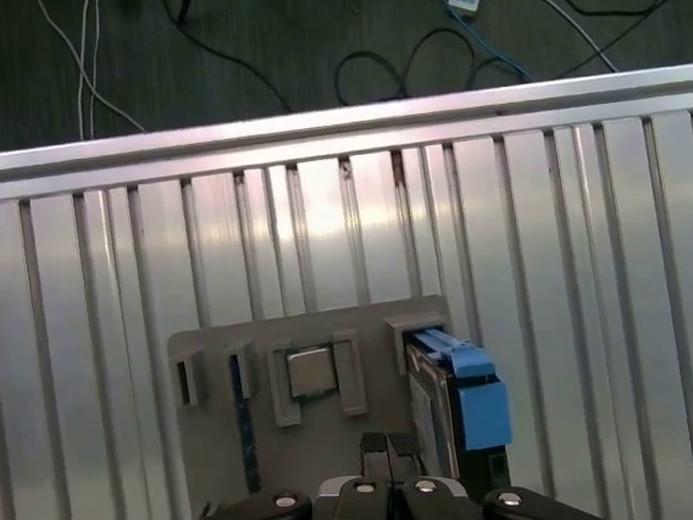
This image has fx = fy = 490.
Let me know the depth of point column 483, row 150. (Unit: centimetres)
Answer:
37.1 cm.
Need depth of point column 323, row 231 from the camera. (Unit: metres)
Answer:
0.366 m from the camera.
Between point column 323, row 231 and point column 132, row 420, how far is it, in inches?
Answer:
Best guess: 7.8 in.
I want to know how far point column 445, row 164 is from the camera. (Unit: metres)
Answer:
About 0.375 m.
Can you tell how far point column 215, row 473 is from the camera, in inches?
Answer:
Point column 215, row 473 sits about 13.7 in away.
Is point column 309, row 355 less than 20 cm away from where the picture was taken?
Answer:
No
